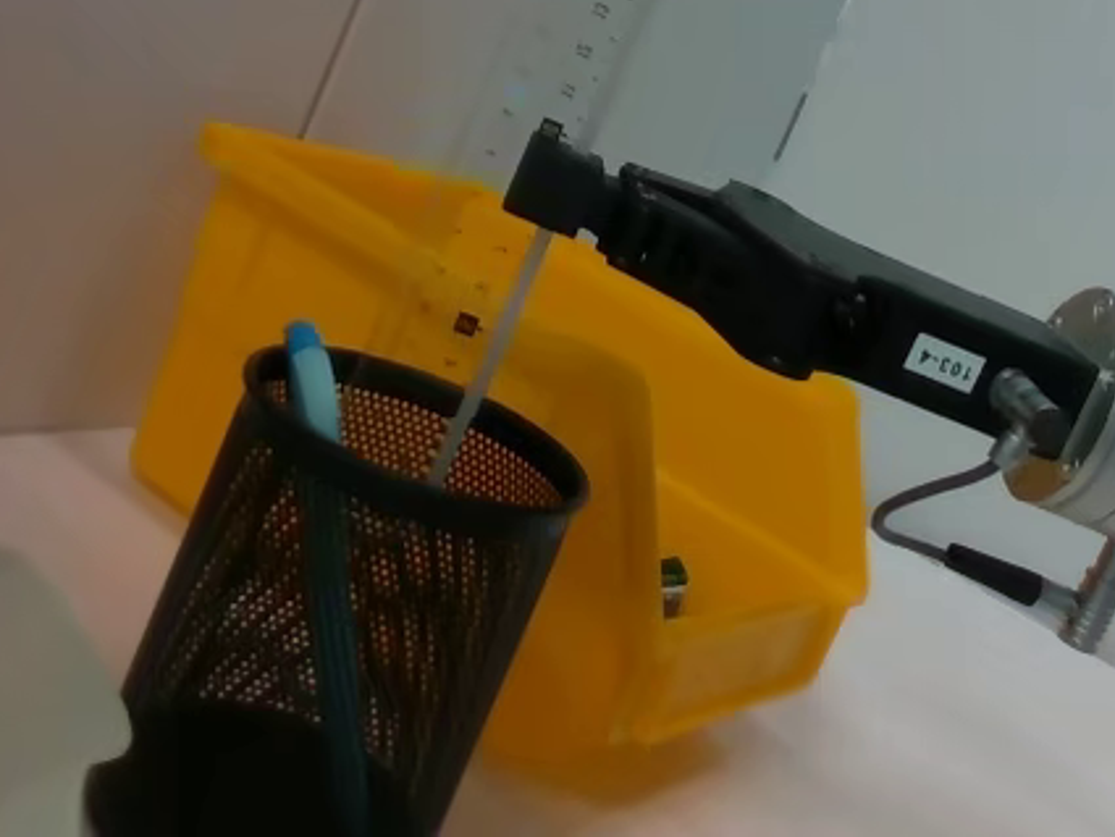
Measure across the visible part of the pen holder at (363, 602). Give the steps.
Actual span ≈ 7.7 cm
Opposite edges: (172, 569), (498, 693)
Span in the image = √((498 − 172)² + (693 − 569)²) = 349 px
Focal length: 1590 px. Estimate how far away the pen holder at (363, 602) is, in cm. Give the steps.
Depth = focal length × actual span ÷ span in the image = 1590 × 7.7 ÷ 349 = 35.1 cm
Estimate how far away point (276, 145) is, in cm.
53.0
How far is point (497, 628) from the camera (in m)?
0.351
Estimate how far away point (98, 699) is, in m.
0.299
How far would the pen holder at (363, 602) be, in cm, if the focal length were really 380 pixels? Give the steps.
Depth = focal length × actual span ÷ span in the image = 380 × 7.7 ÷ 349 = 8.4 cm
